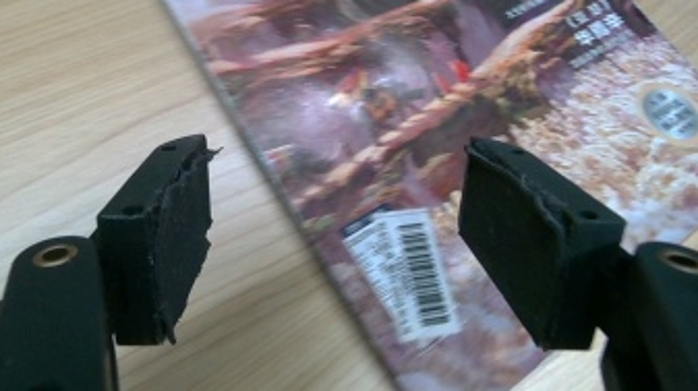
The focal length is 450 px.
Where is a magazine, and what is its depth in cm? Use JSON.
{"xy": [406, 23], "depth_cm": 19.7}
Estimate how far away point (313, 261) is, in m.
0.146
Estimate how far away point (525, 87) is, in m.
0.184
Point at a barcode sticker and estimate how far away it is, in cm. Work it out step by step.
Pixel: (390, 241)
Opposite edges: (383, 212), (417, 340)
Span in the image = sqrt((417 - 383)^2 + (340 - 212)^2) = 132 px
True span: about 4.2 cm
Distance = focal length * true span / span in the image = 450 * 4.2 / 132 = 14.3 cm
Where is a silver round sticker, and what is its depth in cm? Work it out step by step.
Pixel: (667, 108)
Opposite edges: (649, 91), (693, 135)
Span in the image = sqrt((693 - 649)^2 + (135 - 91)^2) = 62 px
True span: about 2.6 cm
Distance = focal length * true span / span in the image = 450 * 2.6 / 62 = 18.9 cm
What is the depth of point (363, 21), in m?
0.194
